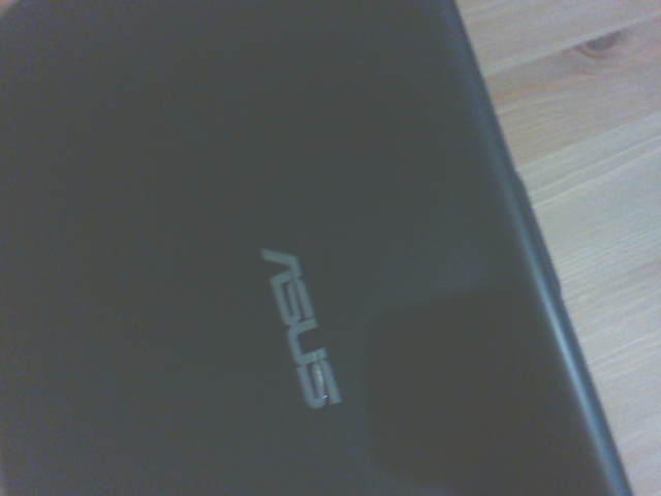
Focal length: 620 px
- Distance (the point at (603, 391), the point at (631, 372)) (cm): 1.5
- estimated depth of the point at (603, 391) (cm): 27.0
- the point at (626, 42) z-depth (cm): 30.0
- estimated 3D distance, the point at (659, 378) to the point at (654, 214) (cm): 7.4
